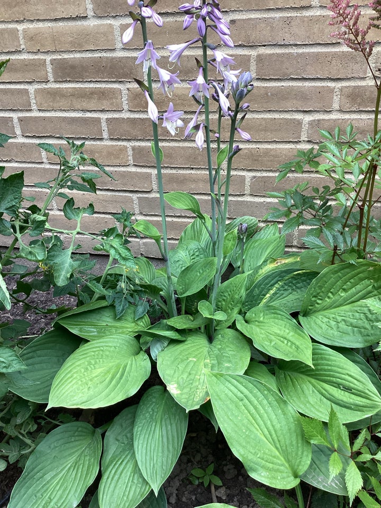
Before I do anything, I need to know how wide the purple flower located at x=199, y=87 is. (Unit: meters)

0.032 meters

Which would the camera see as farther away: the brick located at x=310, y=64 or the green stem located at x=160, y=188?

the brick

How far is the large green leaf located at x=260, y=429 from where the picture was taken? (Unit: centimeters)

67.9 centimeters

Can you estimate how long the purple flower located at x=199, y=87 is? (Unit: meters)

0.051 meters

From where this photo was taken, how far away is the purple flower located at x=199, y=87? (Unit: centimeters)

71.8 centimeters

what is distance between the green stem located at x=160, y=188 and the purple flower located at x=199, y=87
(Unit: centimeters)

18.3 centimeters

